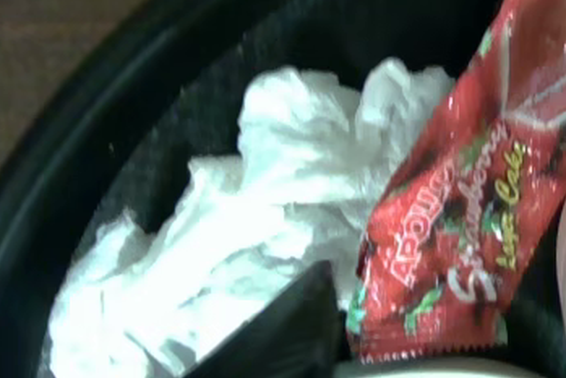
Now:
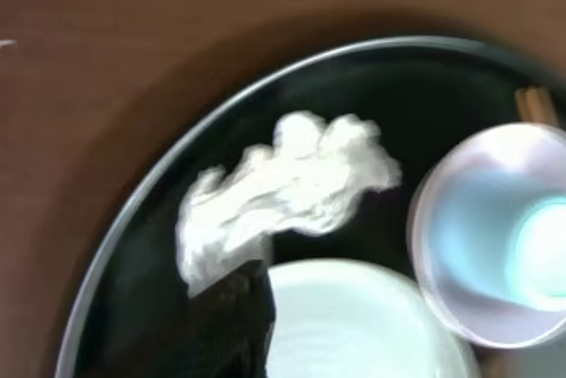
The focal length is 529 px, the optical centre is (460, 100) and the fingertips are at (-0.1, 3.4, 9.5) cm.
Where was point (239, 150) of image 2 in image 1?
[180, 168]
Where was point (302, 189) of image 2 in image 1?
[314, 232]
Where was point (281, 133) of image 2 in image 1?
[249, 126]
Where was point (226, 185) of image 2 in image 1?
[155, 250]
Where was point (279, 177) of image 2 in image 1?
[263, 217]
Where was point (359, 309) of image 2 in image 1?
out of view
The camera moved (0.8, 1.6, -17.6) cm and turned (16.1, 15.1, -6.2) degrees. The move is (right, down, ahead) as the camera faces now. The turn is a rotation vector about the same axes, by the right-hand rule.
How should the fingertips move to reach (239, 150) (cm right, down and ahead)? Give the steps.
Same point in image 1: (180, 168)
Lens distortion: small
Without the rotation = (180, 168) rotated by (-16.1, -15.1, 6.2) degrees = (-87, 313)
Shift in x = -87 - 239 = -326 px
Pixels from centre = -87 - 460 = -547 px
Depth = (focal length · move right - pixels from centre · move ahead) / shift = (529 · 0.8 - (-547) · (-17.6)) / (-326) = (423.2 - 9627.2) / (-326) = -9204 / (-326) = 28.2 cm
Right of the camera = (x - centre x) · depth / focal length = (239 - 460) · 28.2 / 529 = -11.8 cm
Down from the camera = (y - centre y) · depth / focal length = (150 - 100) · 28.2 / 529 = 2.7 cm
Offset = (right, down, depth) - fingertips = (-11.8, 2.7, 28.2) - (-0.1, 3.4, 9.5) = (-11.7, -0.7, 18.7) cm
Between the fingers? no
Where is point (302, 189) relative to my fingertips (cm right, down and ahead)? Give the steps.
Same point in image 1: (314, 232)
Lens distortion: small
Without the rotation = (314, 232) rotated by (-16.1, -15.1, 6.2) degrees = (88, 408)
Shift in y = 408 - 189 = 219 px
Pixels from centre = 408 - 100 = 308 px
Depth = (focal length · move down - pixels from centre · move ahead) / shift = (529 · 1.6 - 308 · (-17.6)) / 219 = (846.4 - (-5420.8)) / 219 = 6267.2 / 219 = 28.6 cm
Right of the camera = (x - centre x) · depth / focal length = (302 - 460) · 28.6 / 529 = -8.5 cm
Down from the camera = (y - centre y) · depth / focal length = (189 - 100) · 28.6 / 529 = 4.8 cm
Offset = (right, down, depth) - fingertips = (-8.5, 4.8, 28.6) - (-0.1, 3.4, 9.5) = (-8.4, 1.4, 19.1) cm
Between the fingers? no
